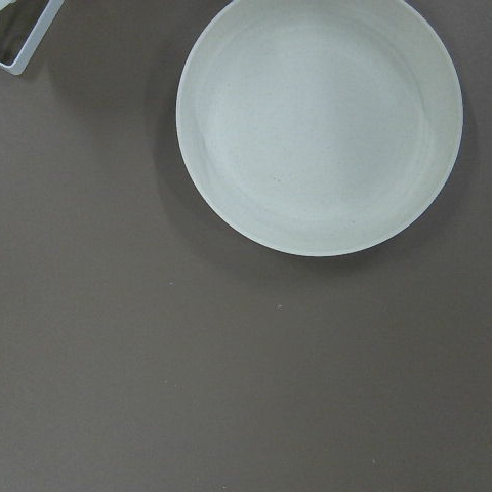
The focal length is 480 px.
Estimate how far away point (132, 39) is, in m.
0.365
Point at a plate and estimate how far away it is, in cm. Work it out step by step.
Position in the image: (321, 107)
Opposite edges: (177, 128), (461, 128)
Size in pixels = 461 - 177 = 284 px
Actual size ≈ 20.0 cm
Distance = focal length × actual size / size in pixels = 480 × 20.0 / 284 = 33.8 cm
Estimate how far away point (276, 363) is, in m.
0.354
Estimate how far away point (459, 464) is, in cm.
34.9
